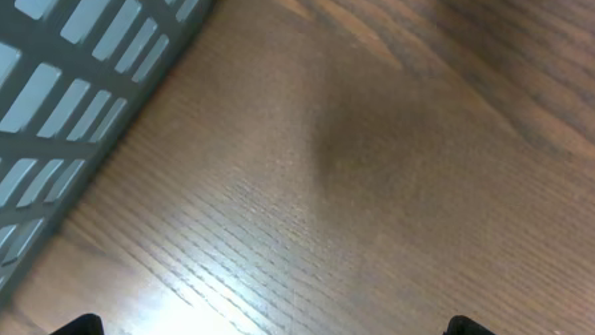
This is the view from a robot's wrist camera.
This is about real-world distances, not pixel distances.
The segment joining point (208, 265) and point (473, 197) has a length of 16 cm.
The distance separating point (341, 99) and point (574, 274) is roughly 16 cm.
Point (473, 197) is at a depth of 25 cm.
The camera's distance to point (208, 265) comes out to 25 cm.
The vector from point (281, 153) to point (160, 117) has a length of 8 cm.
